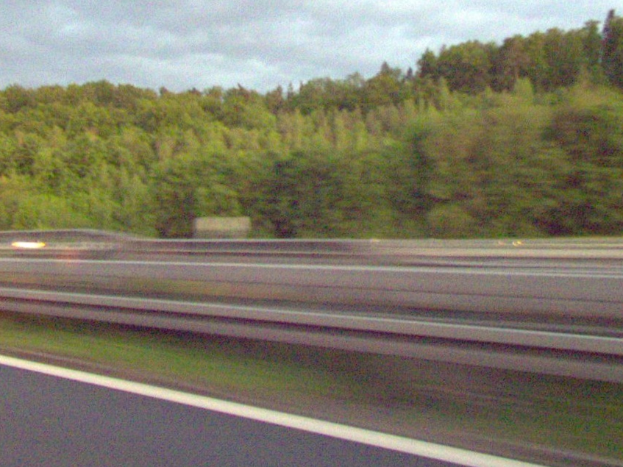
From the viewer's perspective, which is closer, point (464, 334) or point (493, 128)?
point (464, 334)

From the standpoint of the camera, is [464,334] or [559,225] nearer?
[464,334]

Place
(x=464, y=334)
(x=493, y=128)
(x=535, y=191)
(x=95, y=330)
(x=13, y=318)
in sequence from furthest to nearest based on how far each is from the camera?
(x=493, y=128), (x=535, y=191), (x=13, y=318), (x=95, y=330), (x=464, y=334)

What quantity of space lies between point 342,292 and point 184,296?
9.07 feet

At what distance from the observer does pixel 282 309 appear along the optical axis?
7.71m

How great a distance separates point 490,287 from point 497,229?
2819 inches

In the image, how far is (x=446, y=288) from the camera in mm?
6209

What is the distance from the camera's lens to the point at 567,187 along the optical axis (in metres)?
75.2

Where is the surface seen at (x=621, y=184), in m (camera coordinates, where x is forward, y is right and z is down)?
(72.57, 30.01, -4.64)

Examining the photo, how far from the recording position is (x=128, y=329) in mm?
10385

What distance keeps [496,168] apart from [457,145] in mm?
4437

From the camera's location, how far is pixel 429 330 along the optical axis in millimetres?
6040

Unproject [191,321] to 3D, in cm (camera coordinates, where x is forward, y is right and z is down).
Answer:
(800, -131, 94)

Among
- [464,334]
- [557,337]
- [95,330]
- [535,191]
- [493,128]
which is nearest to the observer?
[557,337]

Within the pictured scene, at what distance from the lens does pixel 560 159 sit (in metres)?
71.8

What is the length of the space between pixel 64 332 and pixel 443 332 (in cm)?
643

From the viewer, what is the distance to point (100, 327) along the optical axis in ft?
33.7

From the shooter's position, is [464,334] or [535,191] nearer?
[464,334]

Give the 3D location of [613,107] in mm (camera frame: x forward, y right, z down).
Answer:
(72722, 29430, -12002)

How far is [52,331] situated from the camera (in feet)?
34.8

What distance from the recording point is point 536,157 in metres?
72.5

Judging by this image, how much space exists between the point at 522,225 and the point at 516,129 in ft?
30.6

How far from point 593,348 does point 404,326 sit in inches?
59.2
